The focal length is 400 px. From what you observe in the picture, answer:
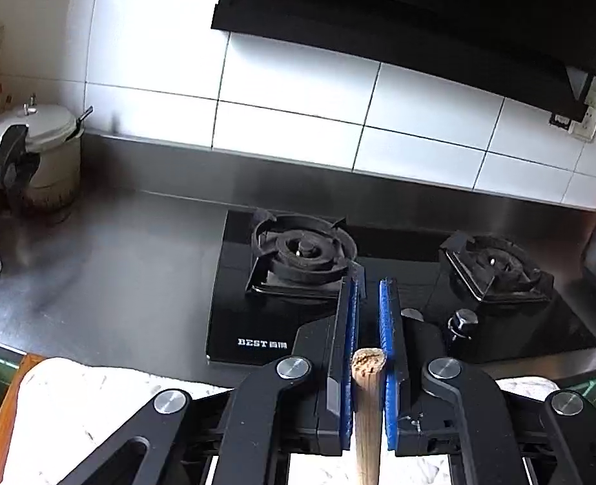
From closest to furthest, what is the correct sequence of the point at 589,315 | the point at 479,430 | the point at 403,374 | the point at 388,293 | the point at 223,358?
the point at 479,430 → the point at 403,374 → the point at 388,293 → the point at 223,358 → the point at 589,315

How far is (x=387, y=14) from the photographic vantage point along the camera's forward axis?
2.189ft

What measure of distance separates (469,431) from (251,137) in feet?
2.803

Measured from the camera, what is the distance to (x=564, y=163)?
927mm

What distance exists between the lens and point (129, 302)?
587 mm

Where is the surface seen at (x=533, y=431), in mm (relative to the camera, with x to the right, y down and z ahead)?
(44, 40, 63)

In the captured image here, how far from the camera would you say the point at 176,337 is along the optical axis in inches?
21.85

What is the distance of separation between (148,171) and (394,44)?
0.600 meters

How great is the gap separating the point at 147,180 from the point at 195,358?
0.496 meters

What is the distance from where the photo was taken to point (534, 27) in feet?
2.129

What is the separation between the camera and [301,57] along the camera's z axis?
0.770 meters

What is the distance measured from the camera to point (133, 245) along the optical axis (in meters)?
0.709

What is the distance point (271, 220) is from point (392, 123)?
358 millimetres

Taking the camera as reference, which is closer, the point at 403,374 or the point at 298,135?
the point at 403,374

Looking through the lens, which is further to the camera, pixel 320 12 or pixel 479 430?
pixel 320 12

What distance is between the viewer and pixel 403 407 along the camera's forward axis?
0.076 m

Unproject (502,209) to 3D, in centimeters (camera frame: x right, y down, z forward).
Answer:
(54.7, -7.9, 96.8)

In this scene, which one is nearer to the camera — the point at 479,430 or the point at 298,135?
the point at 479,430

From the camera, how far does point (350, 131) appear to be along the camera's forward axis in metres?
0.866

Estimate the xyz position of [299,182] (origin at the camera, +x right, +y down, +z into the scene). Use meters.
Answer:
(0.004, -0.136, 0.899)

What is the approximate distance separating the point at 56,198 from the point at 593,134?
4.478 feet

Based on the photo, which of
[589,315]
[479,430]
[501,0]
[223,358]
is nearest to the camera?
[479,430]

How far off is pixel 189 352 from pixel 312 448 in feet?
1.644
